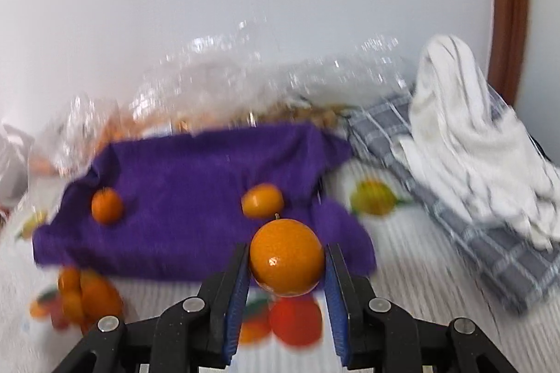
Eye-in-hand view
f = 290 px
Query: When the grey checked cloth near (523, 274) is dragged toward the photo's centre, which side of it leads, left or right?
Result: left
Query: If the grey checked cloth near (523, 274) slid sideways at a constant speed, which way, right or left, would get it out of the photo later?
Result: left
